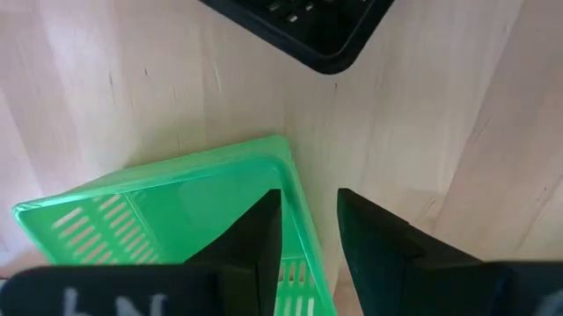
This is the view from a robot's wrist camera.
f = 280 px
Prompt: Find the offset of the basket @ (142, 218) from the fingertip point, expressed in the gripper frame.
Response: left: 10.7 cm; down: 5.4 cm; forward: 7.3 cm

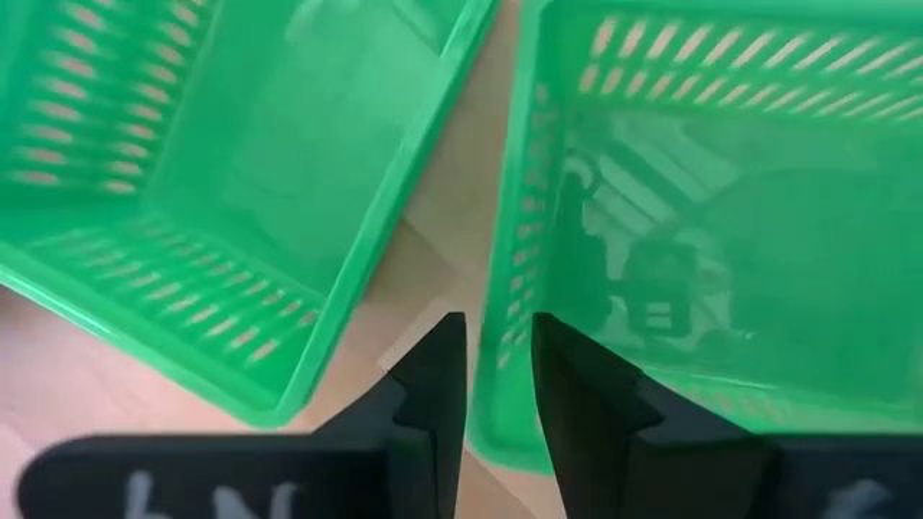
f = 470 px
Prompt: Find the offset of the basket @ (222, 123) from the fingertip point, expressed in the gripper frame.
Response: left: 10.0 cm; up: 4.1 cm; forward: 8.5 cm

